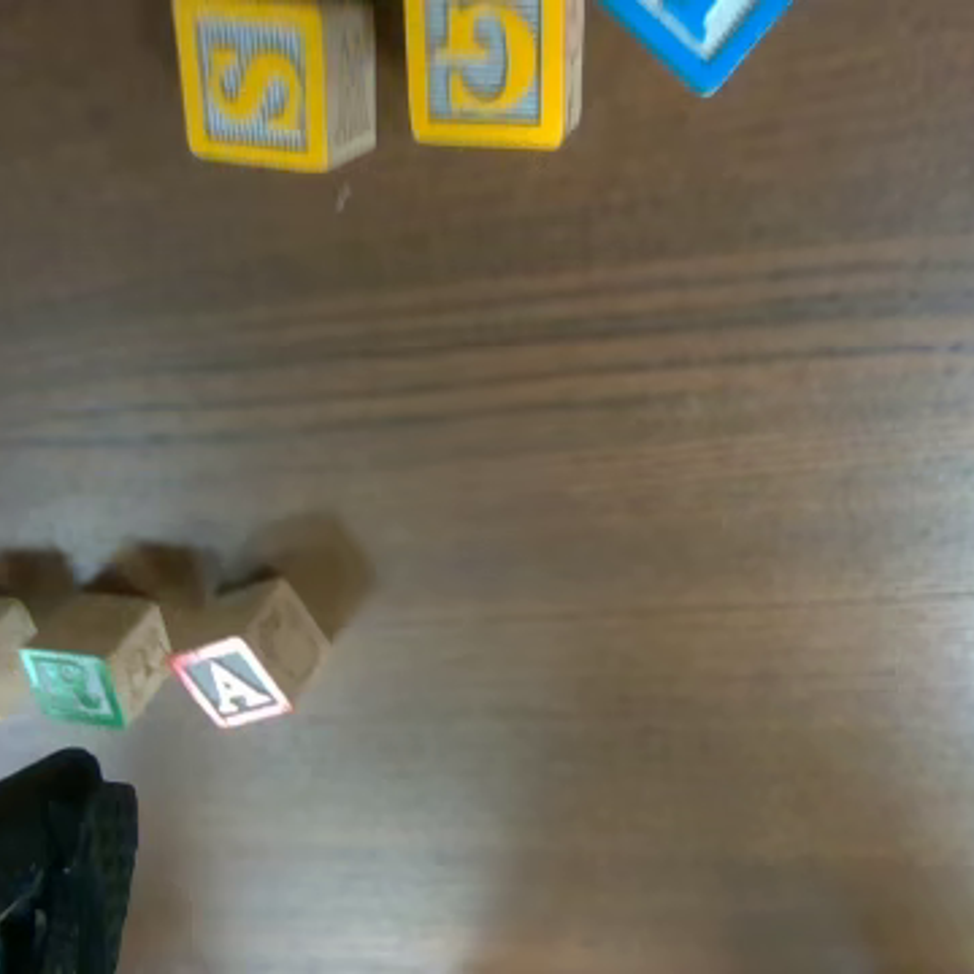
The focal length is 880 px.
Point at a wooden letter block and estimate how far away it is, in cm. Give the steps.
Position in the image: (244, 666)
Edges: (192, 697), (309, 619)
Size in pixels = sqrt((309 - 192)^2 + (697 - 619)^2) = 141 px
True size ≈ 4.1 cm
Depth = focal length * true size / size in pixels = 880 * 4.1 / 141 = 25.6 cm
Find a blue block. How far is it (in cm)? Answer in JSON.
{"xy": [721, 39], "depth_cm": 15.7}
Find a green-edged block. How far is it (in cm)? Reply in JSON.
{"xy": [66, 675], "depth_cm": 27.1}
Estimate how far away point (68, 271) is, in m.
0.237
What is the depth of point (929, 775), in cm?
27.4
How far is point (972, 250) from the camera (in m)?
0.196
